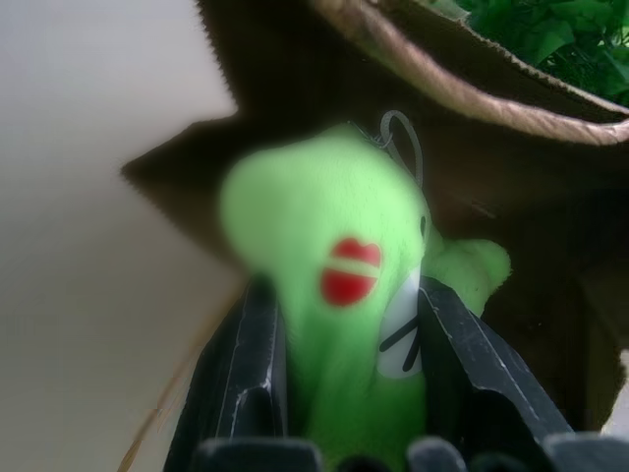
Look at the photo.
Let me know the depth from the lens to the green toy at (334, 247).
Approx. 7.6 centimetres.
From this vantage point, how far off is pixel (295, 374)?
Approx. 7.5 centimetres.
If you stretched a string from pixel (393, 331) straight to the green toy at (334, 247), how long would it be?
Approx. 2.0 centimetres.
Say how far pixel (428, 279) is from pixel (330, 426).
Approx. 3.6 centimetres.
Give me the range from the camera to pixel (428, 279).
Approx. 8.3 centimetres.
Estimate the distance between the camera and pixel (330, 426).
Approx. 7.4 centimetres.
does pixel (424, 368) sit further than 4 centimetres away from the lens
Yes.
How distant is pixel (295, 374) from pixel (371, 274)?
Approx. 2.4 centimetres.
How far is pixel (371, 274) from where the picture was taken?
Approx. 7.5 centimetres.
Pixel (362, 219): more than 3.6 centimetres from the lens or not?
Yes.
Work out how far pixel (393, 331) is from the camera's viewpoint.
Approx. 7.6 centimetres.
